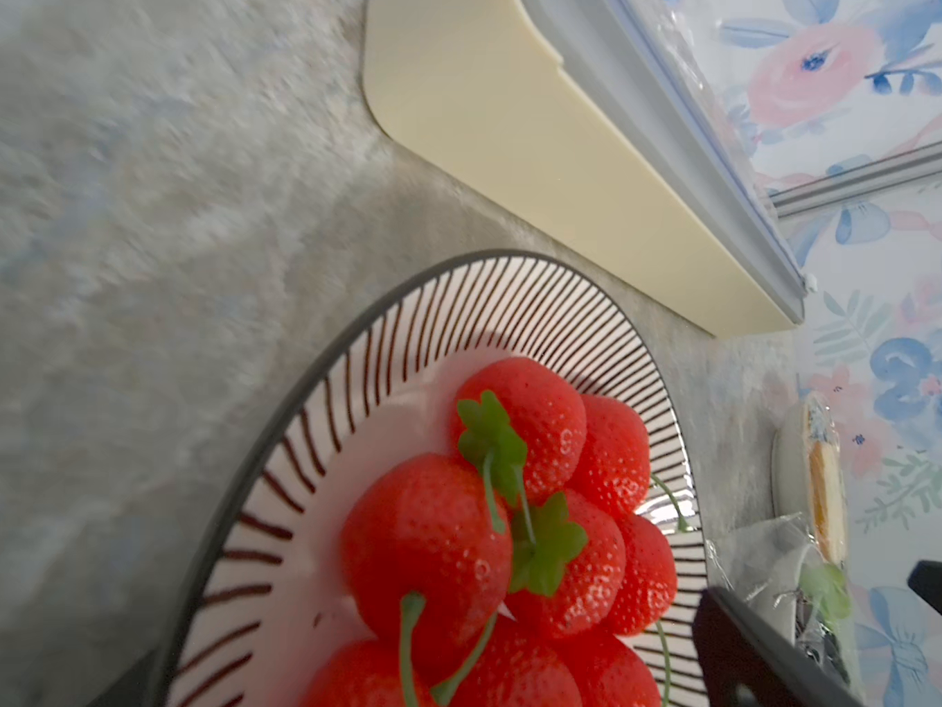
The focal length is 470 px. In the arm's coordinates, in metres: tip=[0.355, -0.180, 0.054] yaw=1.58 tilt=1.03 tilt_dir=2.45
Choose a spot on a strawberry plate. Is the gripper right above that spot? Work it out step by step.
Strawberry plate: pixel (267, 617)
Spot straight below the gripper: (473, 603)
Offset right in the image ≈ -0.033 m
Offset up in the image ≈ -0.001 m
Image right, in the arm's axes = (cos(yaw), sin(yaw)) = (cos(1.58), sin(1.58)) = (-0.009, 1.000)
Image up, in the arm's axes = (-sin(yaw), cos(yaw)) = (-1.000, -0.009)
Move = offset right × image right + offset up × image up = -0.033 × (-0.009, 1.000) + (-0.001) × (-1.000, -0.009) = (0.001, -0.033) m
Goal = tip + move = (0.355, -0.180) + (0.001, -0.033) = (0.356, -0.213) m
Distance to move = √(0.001² + (-0.033)²) = 0.033 m
Lined up (within 0.02 m)? 0.033 ≥ 0.02, so no
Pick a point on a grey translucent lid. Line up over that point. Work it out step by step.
Grey translucent lid: pixel (576, 2)
Spot straight below the gripper: (473, 603)
Offset right in the image ≈ 0.012 m
Offset up in the image ≈ 0.134 m
Image right, in the arm's axes = (cos(yaw), sin(yaw)) = (cos(1.58), sin(1.58)) = (-0.009, 1.000)
Image up, in the arm's axes = (-sin(yaw), cos(yaw)) = (-1.000, -0.009)
Move = offset right × image right + offset up × image up = 0.012 × (-0.009, 1.000) + 0.134 × (-1.000, -0.009) = (-0.134, 0.011) m
Goal = tip + move = (0.355, -0.180) + (-0.134, 0.011) = (0.221, -0.169) m
Distance to move = √((-0.134)² + 0.011²) = 0.134 m
Lined up before the move (within 0.02 m)? 0.134 ≥ 0.02, so no
